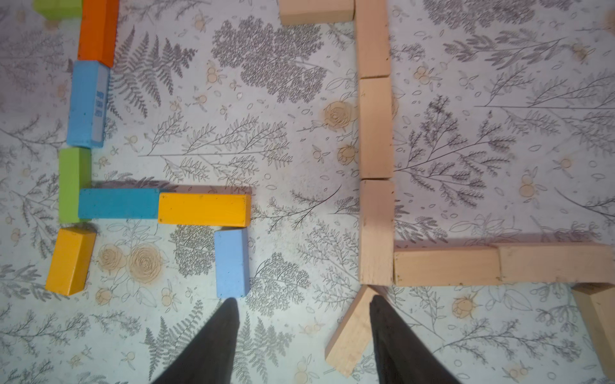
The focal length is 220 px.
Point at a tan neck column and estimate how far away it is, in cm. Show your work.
Pixel: (376, 232)
Edges: (359, 232), (394, 233)
Span in the image = √((394 − 359)² + (233 − 232)²) = 35 px
Actual span ≈ 3.1 cm
Depth = focal length × actual span / span in the image = 220 × 3.1 / 35 = 19.5 cm
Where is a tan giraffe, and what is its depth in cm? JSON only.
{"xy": [445, 266], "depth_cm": 19.2}
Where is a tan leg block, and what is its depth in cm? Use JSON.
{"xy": [351, 330], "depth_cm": 19.8}
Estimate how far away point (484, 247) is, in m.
0.194
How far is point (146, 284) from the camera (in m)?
0.231
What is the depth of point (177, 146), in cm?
23.6
